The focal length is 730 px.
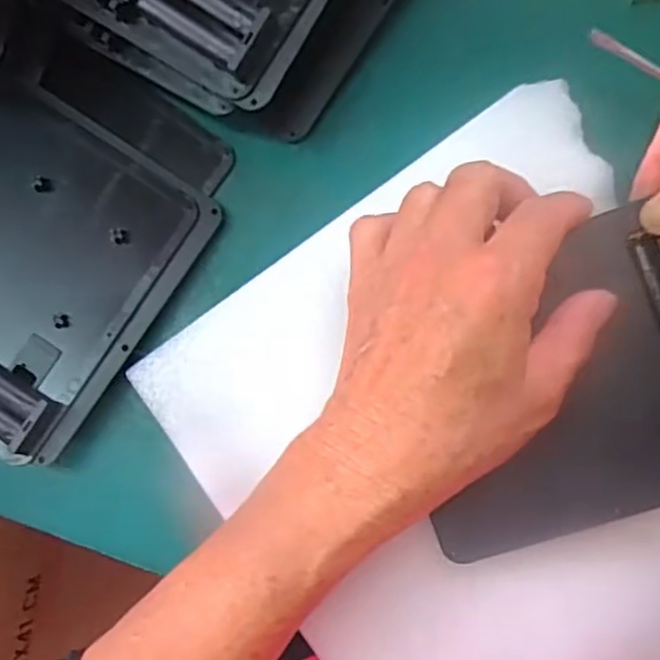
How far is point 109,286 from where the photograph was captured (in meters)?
0.305

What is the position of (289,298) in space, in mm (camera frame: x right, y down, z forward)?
(-17, -13, 304)

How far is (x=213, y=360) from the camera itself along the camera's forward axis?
30.3 centimetres

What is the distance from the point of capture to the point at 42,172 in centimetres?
30.8

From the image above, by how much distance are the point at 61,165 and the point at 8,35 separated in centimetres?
5.7

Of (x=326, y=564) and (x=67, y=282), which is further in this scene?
(x=67, y=282)

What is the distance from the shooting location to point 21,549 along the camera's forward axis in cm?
47.1

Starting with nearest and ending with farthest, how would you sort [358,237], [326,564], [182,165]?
[326,564] < [358,237] < [182,165]

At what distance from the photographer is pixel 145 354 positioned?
0.305 metres

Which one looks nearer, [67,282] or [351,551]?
[351,551]

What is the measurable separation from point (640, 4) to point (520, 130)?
78 mm

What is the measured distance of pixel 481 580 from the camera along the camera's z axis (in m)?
0.291

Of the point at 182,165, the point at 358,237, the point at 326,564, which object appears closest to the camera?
the point at 326,564

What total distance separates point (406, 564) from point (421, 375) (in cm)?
9.4

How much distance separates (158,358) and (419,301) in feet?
0.389

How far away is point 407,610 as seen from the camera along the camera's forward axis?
0.291 metres

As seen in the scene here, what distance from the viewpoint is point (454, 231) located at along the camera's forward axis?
0.258 m

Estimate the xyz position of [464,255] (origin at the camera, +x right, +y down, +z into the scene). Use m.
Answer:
(0.044, -0.024, 0.247)

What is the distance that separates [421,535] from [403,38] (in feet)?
0.698

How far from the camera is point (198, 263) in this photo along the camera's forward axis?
316 millimetres

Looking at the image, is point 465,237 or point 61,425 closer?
point 465,237

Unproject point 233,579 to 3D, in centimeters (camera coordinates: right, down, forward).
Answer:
(-3.2, 8.4, 23.7)

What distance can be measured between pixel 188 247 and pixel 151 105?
6.8 centimetres
